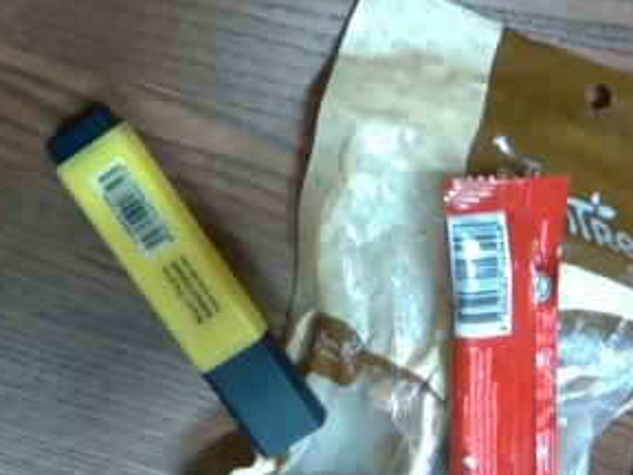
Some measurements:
Drag the snack pouch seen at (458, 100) horizontally toward the nearest side edge of the frame. Which of its sides is at the front, left or right? Answer: right
For someone standing behind the camera and looking the same way, is the snack pouch to their left or right? Answer: right
